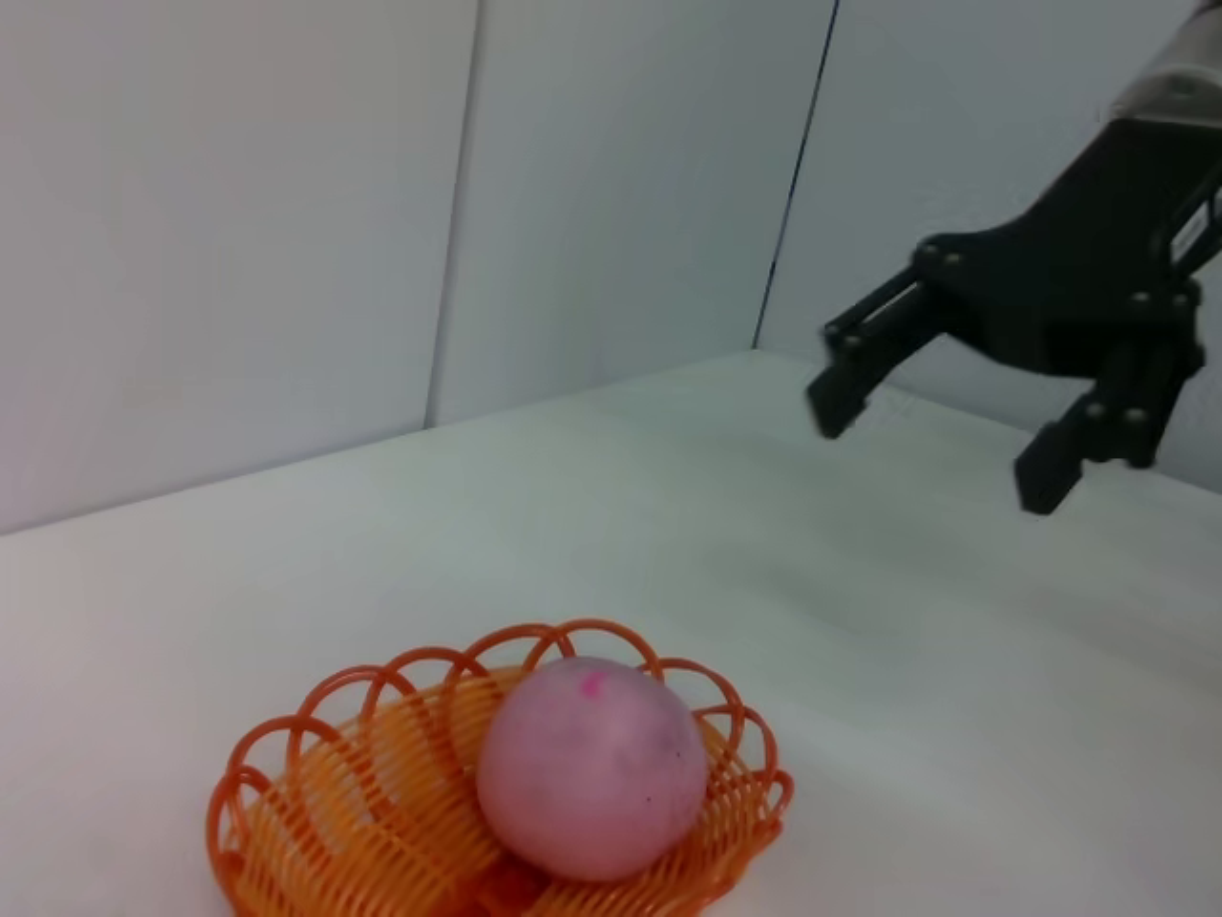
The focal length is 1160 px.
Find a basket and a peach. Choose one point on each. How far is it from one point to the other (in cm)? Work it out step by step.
Basket: at (287, 782), depth ≈ 30.1 cm
Peach: at (590, 770), depth ≈ 30.4 cm
Difference across the image ≈ 7.8 cm
Depth difference = 30.4 − 30.1 = 0.3 cm
Straight-line distance = √(difference across the image² + depth difference²) = √(7.8² + 0.3²) = 7.8 cm
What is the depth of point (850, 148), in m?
0.880
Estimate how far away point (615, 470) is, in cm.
63.8
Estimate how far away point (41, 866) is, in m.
0.304
